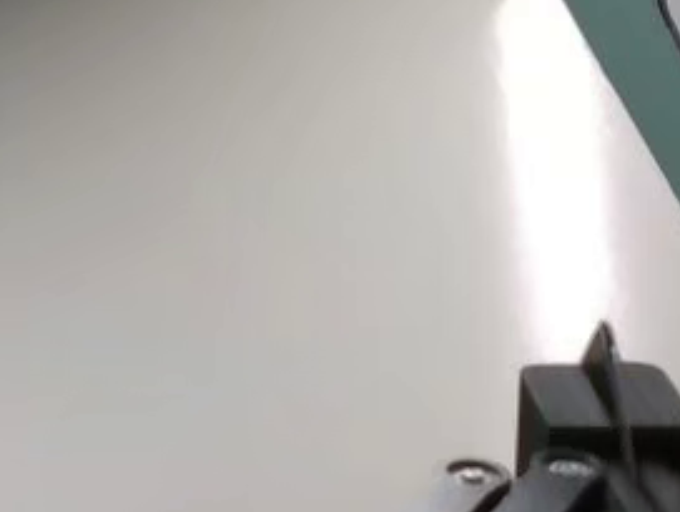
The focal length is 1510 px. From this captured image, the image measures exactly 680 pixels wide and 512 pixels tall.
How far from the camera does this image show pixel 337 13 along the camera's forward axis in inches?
71.06

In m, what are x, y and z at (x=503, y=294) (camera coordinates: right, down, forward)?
(0.161, 0.038, 1.531)

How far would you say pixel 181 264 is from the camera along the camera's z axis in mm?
1645

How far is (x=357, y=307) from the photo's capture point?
1561 millimetres

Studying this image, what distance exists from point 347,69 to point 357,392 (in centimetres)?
42.9

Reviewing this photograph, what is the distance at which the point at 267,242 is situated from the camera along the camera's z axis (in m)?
1.64

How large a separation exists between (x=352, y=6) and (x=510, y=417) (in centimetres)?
59.1

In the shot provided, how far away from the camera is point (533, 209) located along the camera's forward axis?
5.188 ft

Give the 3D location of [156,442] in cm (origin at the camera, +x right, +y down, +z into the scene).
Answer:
(-18.3, 18.7, 152.4)

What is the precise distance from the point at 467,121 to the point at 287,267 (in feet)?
0.84

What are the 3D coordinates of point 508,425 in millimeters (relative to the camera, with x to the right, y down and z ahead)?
(155, 156, 1446)

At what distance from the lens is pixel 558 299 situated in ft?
4.97

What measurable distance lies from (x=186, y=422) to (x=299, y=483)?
0.468 feet

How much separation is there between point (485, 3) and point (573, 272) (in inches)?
15.40

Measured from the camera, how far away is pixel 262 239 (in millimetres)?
1639

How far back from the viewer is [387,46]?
1757mm

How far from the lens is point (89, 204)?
172.8 centimetres

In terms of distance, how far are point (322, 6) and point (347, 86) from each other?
14.0cm
